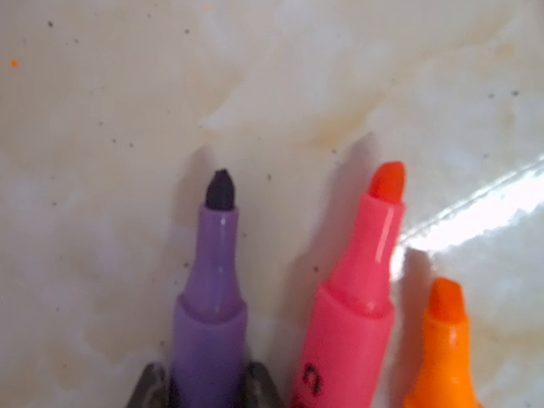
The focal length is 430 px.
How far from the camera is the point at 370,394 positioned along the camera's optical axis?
0.095 meters

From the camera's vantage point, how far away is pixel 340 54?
0.282ft

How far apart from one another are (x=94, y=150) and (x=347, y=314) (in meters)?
0.059

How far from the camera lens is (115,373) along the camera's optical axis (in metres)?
0.101

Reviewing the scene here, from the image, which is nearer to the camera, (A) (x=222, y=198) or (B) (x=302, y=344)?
(A) (x=222, y=198)

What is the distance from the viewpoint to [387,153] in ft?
0.301

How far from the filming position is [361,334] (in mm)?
87

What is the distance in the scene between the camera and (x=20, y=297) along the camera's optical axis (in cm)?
9.4

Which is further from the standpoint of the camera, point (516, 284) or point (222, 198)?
point (516, 284)

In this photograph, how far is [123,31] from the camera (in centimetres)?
8.1

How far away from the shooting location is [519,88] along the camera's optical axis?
9.0cm

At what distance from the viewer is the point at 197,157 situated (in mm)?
89

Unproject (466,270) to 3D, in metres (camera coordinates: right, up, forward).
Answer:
(0.039, -0.012, 0.100)

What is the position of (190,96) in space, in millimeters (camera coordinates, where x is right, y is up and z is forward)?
(-17, 21, 86)

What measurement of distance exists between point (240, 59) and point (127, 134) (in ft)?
0.091

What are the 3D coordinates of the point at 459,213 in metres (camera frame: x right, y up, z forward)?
(0.037, -0.001, 0.096)

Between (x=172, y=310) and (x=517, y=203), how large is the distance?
7.4 centimetres

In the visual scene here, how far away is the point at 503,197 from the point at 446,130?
0.057 feet

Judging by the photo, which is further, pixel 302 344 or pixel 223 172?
pixel 302 344

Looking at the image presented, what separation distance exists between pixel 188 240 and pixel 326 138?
0.035m

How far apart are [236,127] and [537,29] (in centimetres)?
5.9
